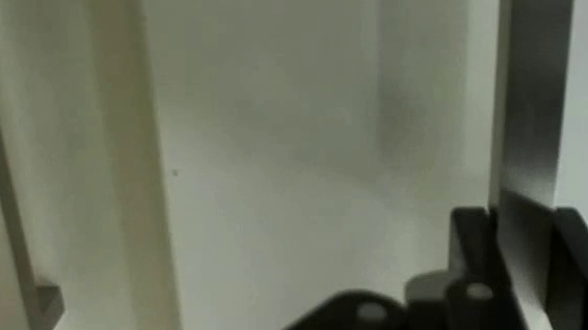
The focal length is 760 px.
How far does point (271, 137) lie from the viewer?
0.249 metres

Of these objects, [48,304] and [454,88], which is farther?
[48,304]

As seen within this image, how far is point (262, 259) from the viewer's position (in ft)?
0.870

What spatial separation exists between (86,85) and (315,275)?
0.353 ft

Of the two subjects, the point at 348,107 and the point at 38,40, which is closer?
the point at 348,107

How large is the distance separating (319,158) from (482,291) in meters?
0.130

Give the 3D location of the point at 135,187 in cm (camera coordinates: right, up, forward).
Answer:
(-6.0, -0.9, 29.9)

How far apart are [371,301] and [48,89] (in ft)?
0.657

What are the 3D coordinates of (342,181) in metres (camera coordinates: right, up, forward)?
(0.016, -0.005, 0.252)

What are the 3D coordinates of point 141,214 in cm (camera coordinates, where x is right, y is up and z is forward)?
(-5.8, -1.9, 30.4)

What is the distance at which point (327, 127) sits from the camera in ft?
0.807

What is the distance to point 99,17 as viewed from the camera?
0.903ft

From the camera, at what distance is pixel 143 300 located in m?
0.319

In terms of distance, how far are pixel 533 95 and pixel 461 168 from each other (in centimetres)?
9.3

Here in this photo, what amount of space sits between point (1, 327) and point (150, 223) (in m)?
0.064

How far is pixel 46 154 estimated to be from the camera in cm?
29.6

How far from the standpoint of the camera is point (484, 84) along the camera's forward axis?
0.775ft

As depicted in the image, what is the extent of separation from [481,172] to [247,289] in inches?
3.58

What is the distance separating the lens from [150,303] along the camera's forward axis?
1.048 ft

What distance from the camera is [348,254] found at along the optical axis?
0.262 metres
